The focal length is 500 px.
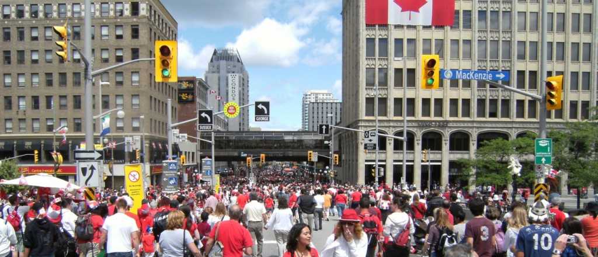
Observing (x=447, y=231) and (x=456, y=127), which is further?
(x=456, y=127)

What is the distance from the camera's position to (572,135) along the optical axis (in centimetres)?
3209

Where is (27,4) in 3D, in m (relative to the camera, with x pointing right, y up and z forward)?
(-29.89, 13.58, 55.16)

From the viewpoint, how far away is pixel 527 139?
4100 centimetres

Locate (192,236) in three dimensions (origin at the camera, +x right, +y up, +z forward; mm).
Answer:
(-1984, -2016, 9336)

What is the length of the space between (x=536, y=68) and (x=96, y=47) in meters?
48.4

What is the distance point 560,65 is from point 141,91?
46.0m

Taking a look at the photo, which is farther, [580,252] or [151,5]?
[151,5]

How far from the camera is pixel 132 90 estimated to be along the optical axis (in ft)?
186

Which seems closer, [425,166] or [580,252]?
[580,252]

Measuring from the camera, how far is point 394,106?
54.4 metres

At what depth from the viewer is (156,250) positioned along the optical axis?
363 inches

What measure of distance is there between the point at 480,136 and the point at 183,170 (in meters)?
37.0

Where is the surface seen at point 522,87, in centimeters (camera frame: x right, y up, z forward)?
(2438, 443, 5475)

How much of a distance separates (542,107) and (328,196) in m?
9.26

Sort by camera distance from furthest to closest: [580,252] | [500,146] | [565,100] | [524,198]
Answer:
1. [565,100]
2. [500,146]
3. [524,198]
4. [580,252]

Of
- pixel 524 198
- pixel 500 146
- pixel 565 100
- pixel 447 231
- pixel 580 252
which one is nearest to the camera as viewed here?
pixel 580 252

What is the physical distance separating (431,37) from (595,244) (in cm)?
4741

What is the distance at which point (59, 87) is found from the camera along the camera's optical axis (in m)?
55.9

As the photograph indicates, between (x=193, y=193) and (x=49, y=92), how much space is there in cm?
4165

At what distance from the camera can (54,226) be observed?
8.70 metres

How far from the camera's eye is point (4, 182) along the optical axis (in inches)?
564

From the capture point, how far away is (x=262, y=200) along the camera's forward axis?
2180 centimetres
